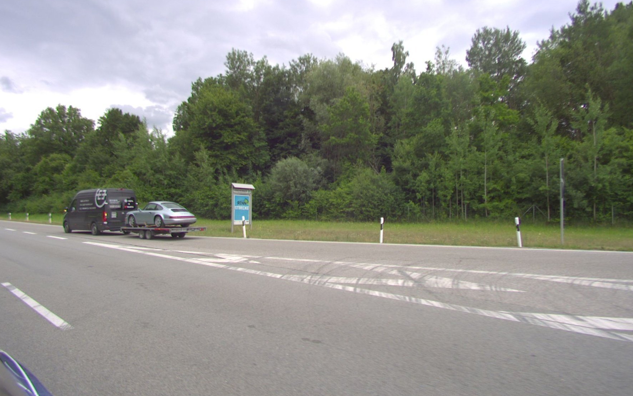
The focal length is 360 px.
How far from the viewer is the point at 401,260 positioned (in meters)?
9.65

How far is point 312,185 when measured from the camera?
1483 inches

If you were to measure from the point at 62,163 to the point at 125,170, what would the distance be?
21.6 metres

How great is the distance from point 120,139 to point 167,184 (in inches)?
677

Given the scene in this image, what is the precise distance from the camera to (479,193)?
29654 millimetres

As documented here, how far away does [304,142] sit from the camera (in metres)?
43.2

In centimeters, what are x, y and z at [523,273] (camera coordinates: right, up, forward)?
(439, -156, 762)

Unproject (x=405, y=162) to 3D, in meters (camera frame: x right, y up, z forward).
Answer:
(8.04, 3.13, 32.37)

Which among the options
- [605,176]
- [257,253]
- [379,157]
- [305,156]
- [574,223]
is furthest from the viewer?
[305,156]

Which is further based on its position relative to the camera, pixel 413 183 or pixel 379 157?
pixel 379 157

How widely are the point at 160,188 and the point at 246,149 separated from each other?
1169 cm

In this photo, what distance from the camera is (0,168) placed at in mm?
67891

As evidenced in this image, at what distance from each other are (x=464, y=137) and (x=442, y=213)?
8627mm

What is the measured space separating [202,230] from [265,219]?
74.1ft

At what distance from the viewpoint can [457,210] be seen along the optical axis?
2993 cm

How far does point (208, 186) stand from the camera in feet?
136

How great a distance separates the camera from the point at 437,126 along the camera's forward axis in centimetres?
3306

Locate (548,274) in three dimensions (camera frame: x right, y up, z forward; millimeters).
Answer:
(4825, -1542, 7480)

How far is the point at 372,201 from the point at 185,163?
94.2 ft

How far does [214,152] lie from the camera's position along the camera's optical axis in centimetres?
4731

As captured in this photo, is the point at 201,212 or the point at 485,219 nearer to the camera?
the point at 201,212

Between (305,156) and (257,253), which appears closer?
(257,253)

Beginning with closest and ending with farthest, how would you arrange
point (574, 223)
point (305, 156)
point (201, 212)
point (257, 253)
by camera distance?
point (257, 253)
point (201, 212)
point (574, 223)
point (305, 156)
